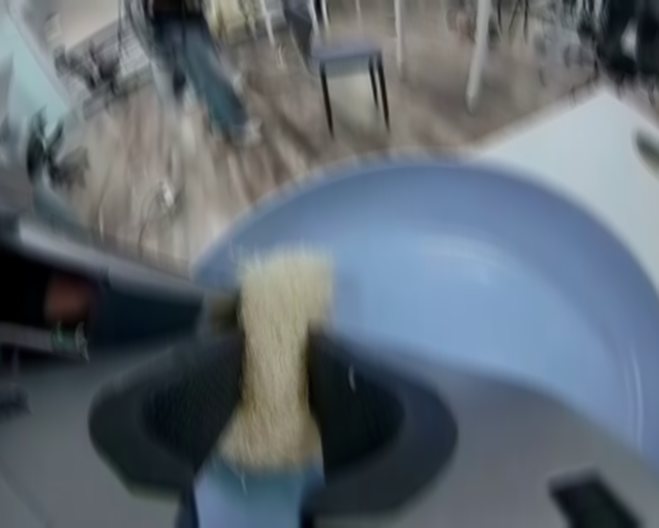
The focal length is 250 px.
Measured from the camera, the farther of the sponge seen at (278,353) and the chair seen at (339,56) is the chair.
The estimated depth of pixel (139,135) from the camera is 1.73m.
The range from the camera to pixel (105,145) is 1.79m.
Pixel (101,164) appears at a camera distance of 1.62m.
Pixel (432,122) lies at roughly 1.35m from the camera.
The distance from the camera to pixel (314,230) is 0.14m.
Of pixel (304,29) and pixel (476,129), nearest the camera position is pixel (304,29).
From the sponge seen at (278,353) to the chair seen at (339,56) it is 1.42m.
